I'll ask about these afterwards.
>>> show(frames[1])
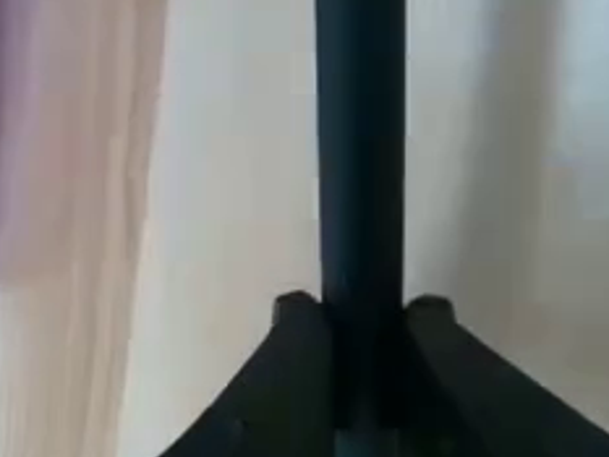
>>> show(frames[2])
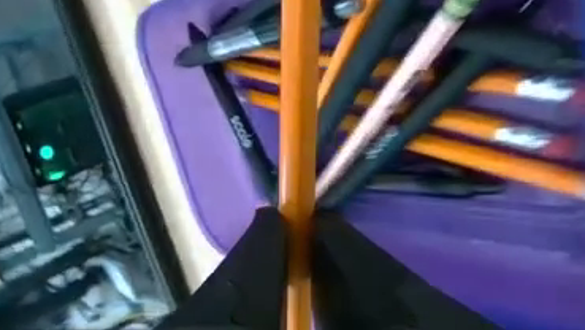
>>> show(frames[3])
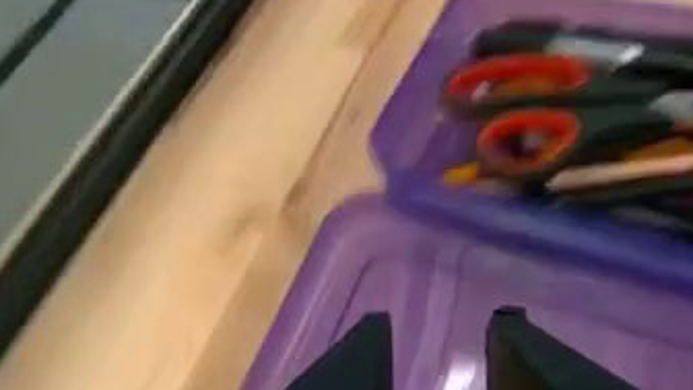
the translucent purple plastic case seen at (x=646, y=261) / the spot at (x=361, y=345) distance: 202 mm
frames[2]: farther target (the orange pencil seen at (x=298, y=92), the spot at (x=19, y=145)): the spot at (x=19, y=145)
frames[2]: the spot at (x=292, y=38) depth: 90 mm
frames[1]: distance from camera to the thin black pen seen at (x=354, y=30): 90 mm
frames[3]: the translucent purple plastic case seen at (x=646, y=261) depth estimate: 254 mm
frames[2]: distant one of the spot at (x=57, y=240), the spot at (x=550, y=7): the spot at (x=57, y=240)
